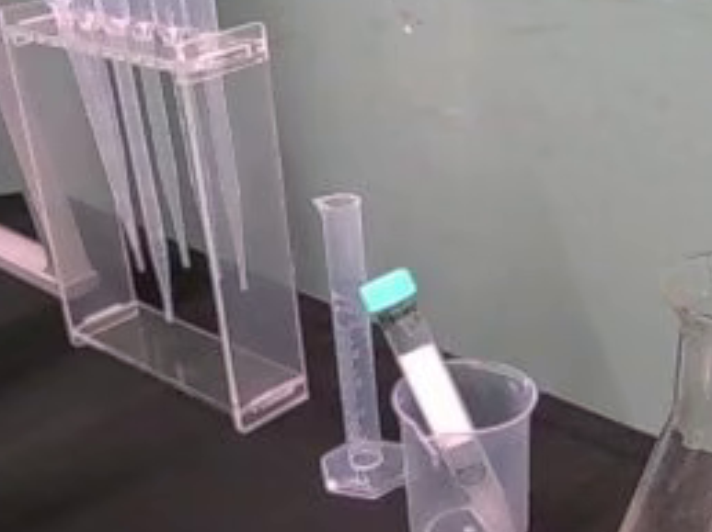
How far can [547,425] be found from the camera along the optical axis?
1.682 feet

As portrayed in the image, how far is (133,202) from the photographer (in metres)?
0.604

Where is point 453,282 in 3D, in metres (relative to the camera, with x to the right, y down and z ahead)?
(0.086, 0.016, 0.963)

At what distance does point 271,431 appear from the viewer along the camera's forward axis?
52.8cm

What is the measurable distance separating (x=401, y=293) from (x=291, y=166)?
0.676 m

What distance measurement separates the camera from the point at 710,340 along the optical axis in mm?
290

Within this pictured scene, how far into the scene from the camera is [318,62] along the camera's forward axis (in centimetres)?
100.0

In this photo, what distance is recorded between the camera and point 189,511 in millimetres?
474

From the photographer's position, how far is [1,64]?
65.2 centimetres

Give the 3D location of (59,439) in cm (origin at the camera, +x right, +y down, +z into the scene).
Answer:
(-14.8, 8.7, 53.9)

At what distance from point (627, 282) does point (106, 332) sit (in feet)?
1.298

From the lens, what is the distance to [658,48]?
73.2 cm

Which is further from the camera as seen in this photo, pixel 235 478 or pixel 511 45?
pixel 511 45

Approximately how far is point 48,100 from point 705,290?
39.0 centimetres

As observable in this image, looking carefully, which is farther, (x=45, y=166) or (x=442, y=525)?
(x=45, y=166)

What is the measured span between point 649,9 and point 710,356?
1.585 feet

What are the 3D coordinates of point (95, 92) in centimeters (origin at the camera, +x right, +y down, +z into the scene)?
(-13.7, -9.0, 58.1)

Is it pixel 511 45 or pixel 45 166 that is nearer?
pixel 45 166

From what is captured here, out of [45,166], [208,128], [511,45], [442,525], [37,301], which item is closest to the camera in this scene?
[442,525]

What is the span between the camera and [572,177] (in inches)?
32.43

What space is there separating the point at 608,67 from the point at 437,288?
0.940ft

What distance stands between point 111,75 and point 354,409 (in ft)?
0.694

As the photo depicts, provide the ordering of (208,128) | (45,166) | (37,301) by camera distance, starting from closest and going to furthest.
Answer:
(208,128) < (45,166) < (37,301)
